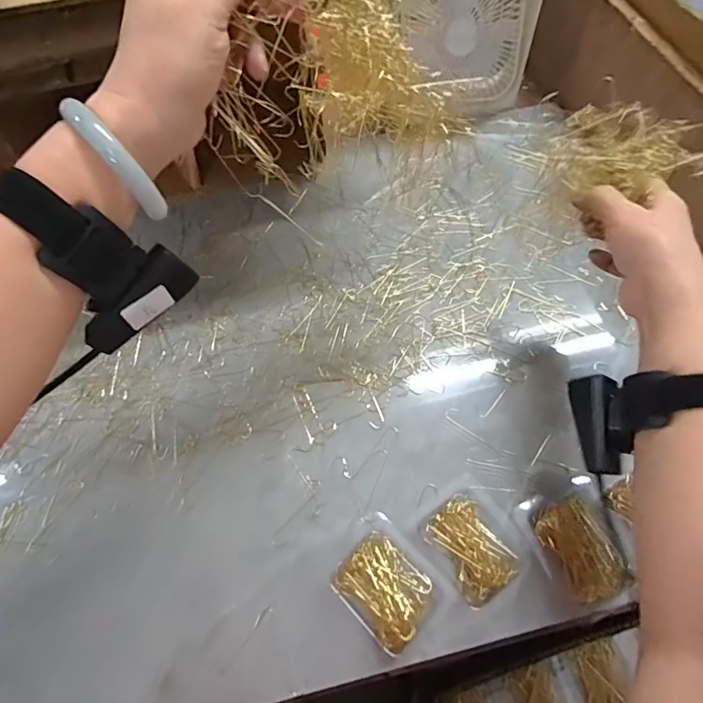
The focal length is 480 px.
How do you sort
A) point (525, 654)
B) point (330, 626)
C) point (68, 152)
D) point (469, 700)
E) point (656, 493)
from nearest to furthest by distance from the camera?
point (68, 152)
point (656, 493)
point (330, 626)
point (525, 654)
point (469, 700)

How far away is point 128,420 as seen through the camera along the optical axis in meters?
0.473

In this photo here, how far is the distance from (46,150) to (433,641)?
397 mm

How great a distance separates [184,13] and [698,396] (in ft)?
1.129

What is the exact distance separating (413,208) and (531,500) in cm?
36.9

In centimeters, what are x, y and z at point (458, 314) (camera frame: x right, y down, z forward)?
(11.5, -3.9, 50.9)

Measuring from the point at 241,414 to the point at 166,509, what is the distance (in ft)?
0.344

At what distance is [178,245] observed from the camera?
0.571 meters

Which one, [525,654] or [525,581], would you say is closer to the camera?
[525,581]

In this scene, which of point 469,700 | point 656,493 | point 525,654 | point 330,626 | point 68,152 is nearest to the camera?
point 68,152

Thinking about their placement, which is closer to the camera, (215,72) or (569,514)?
(215,72)

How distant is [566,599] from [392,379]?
23.2 centimetres

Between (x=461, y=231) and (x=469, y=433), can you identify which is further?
(x=461, y=231)

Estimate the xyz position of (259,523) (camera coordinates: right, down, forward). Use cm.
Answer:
(-7.9, 14.7, 41.3)

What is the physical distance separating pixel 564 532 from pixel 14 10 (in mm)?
562

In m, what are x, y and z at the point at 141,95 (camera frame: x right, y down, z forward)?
(-0.101, -0.123, 0.227)

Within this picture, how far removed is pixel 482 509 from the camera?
0.407 m

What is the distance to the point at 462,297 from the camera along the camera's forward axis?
0.521 metres

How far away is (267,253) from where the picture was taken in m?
0.570

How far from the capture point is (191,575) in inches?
15.63

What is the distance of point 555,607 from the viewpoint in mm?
372

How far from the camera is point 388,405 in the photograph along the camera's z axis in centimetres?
46.2

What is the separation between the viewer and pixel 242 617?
380mm
